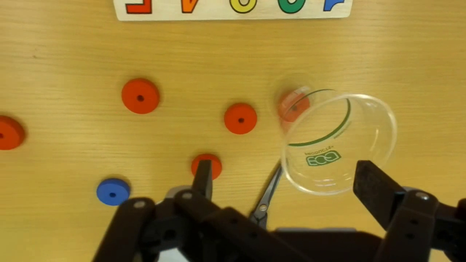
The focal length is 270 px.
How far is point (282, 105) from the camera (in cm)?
30.5
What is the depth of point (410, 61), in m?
0.303
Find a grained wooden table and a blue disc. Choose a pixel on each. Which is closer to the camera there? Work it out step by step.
Grained wooden table: pixel (55, 65), depth: about 25.6 cm
Blue disc: pixel (114, 190), depth: about 32.6 cm
Compare the depths: 25.6 < 32.6
Closer to the camera: grained wooden table
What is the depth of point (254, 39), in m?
0.268
